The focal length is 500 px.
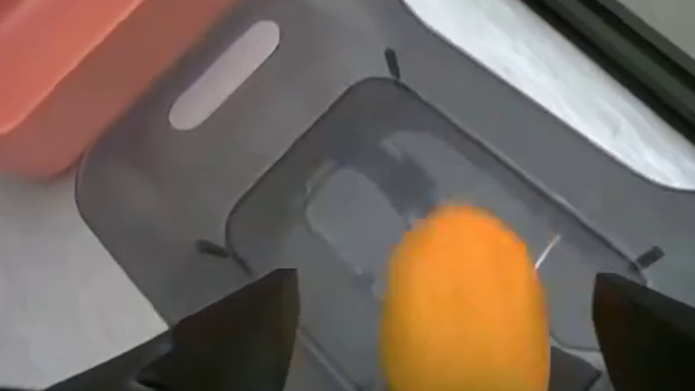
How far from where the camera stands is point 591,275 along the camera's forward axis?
0.199 metres

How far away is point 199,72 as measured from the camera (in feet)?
0.644

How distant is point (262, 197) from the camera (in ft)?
0.835

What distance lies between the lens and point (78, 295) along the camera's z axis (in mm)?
267

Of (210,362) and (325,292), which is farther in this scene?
(325,292)

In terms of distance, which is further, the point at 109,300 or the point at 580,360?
the point at 109,300

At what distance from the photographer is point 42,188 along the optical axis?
29.5cm

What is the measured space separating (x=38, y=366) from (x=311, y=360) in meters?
0.140

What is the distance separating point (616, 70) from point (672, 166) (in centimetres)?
5.1

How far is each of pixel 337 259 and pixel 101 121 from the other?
14.8 centimetres

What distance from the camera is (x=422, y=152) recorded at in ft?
0.779

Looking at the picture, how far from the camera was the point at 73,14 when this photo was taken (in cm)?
32.6

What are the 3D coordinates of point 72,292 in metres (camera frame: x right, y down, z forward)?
(-0.138, 0.049, 0.269)

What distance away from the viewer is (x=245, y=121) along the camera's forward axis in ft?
0.749

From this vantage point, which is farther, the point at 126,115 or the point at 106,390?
the point at 126,115

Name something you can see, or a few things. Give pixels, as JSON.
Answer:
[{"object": "fruit", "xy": [466, 323]}]

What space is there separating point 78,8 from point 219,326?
1.039 feet

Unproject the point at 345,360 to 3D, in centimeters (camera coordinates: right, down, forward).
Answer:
(-0.1, 7.2, 21.9)
